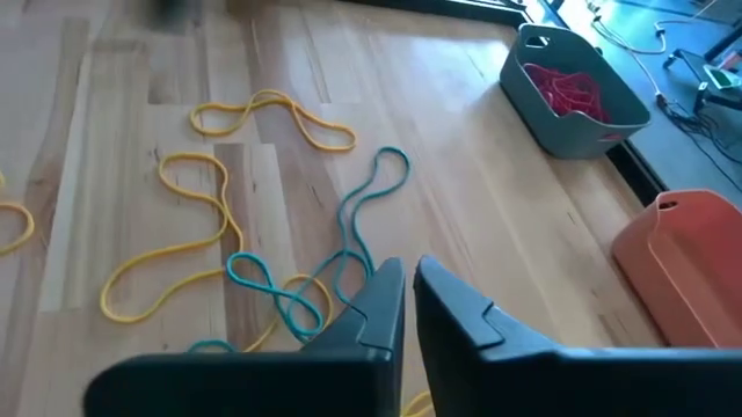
Q: From this photo, how wide is the teal basket at <573, 137>? Roughly is fine.
A: 155 millimeters.
Q: distance the teal basket at <573, 137> and the orange basket at <678, 244>
Roughly is fine.
A: 141 millimeters.
